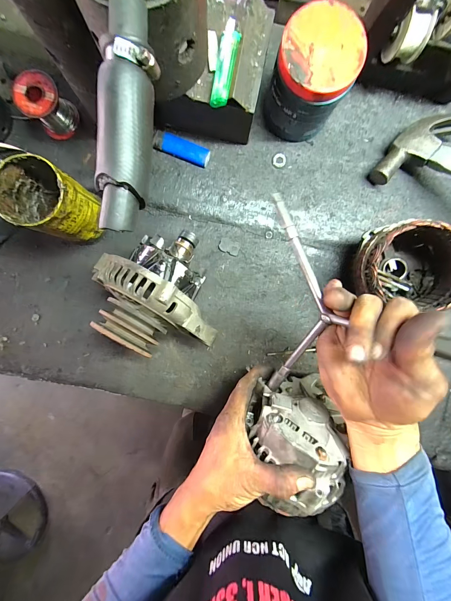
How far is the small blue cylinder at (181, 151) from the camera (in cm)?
37.4
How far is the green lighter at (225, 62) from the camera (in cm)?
29.2
